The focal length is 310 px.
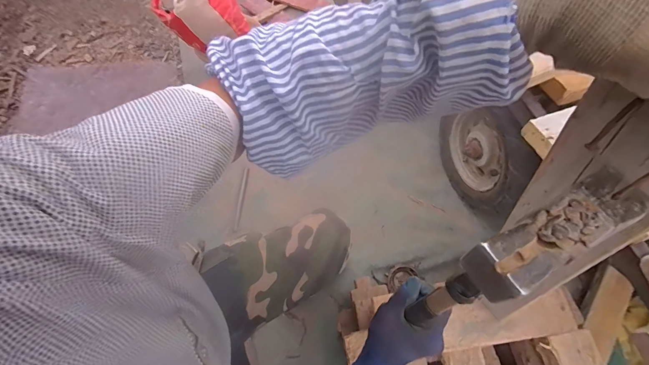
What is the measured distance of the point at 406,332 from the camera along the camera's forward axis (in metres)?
0.378

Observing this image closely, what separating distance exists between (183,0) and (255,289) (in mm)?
888

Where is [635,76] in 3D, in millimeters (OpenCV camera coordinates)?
(142, -48, 139)

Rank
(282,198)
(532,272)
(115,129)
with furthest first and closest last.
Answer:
(282,198), (115,129), (532,272)

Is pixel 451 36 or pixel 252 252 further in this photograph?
pixel 252 252

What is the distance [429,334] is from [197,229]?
0.916 m

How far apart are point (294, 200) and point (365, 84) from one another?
0.939 metres

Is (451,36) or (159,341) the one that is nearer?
(451,36)

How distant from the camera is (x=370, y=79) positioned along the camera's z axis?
22.2 centimetres

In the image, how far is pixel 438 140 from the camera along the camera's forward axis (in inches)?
41.72

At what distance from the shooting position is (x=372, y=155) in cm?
112.3

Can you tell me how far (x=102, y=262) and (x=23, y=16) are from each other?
2226 mm

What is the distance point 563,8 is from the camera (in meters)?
0.144

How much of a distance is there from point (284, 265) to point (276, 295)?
5.7cm

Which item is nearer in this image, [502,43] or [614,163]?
[502,43]

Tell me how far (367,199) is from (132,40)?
1.390 m

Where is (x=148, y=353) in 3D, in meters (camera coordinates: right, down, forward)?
(-0.123, 0.119, 0.213)

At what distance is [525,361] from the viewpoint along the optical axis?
678mm

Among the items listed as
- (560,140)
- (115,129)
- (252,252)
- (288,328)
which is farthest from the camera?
(288,328)

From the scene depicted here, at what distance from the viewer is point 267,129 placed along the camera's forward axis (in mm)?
255

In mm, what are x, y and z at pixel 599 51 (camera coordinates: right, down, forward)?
(129, -62, 144)

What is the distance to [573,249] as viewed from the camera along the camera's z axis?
157 mm

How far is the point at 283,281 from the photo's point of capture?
21.21 inches
